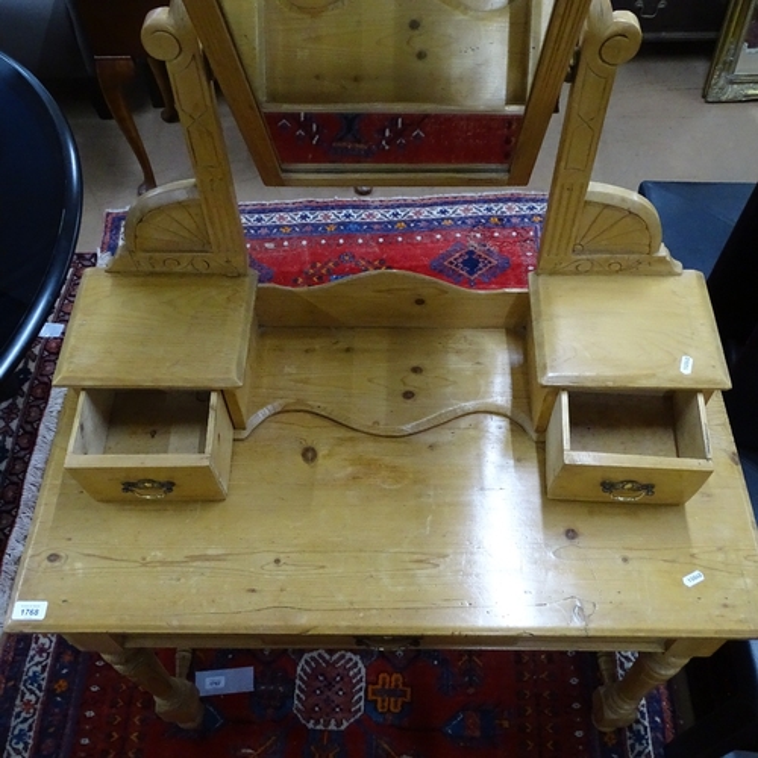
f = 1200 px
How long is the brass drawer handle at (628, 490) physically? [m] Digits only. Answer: 0.07
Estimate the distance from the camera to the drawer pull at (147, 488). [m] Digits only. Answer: 1.48
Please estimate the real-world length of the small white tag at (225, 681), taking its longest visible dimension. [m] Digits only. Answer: 0.09
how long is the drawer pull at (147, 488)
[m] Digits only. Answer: 0.06
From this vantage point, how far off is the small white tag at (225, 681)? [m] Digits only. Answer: 1.88
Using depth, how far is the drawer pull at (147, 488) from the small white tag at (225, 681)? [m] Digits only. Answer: 0.53
